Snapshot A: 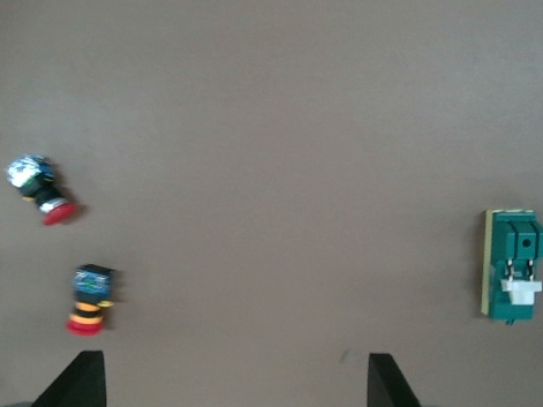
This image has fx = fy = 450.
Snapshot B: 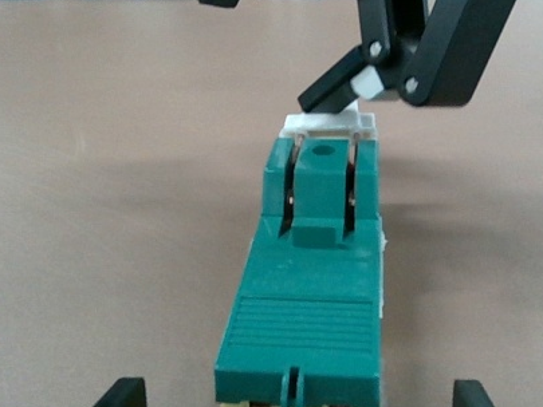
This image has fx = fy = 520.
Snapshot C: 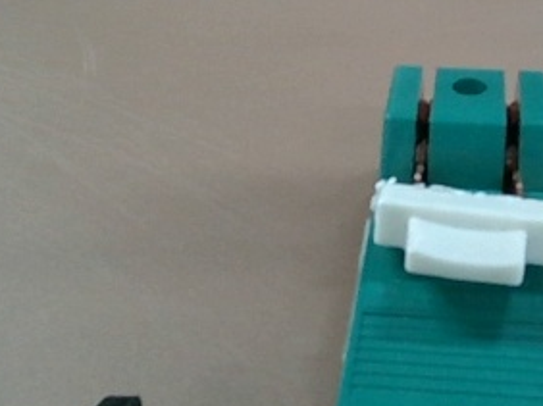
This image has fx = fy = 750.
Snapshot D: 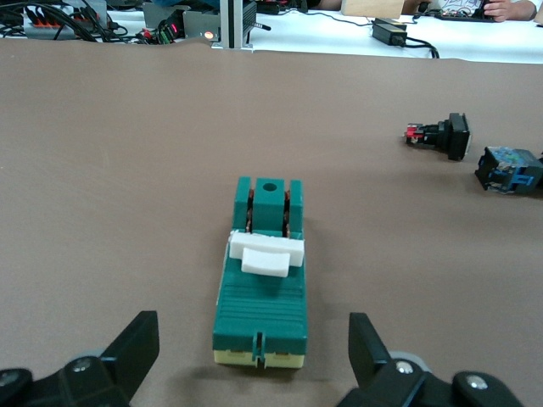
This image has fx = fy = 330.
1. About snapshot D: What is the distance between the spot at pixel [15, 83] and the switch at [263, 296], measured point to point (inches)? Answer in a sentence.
That's roughly 19.6 in.
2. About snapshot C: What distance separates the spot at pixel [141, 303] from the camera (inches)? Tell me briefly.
Maybe 8.0 in.
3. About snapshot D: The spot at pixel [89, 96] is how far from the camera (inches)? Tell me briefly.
Depth: 16.7 in.
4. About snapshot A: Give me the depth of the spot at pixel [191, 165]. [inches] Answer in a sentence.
I'd say 20.0 in.
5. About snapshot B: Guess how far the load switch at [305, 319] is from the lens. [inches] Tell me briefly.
5.6 in, roughly.
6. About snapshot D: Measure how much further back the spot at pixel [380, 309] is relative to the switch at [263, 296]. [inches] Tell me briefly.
Around 1.3 in deeper.
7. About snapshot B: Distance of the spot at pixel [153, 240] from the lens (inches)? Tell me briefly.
Depth: 9.2 in.
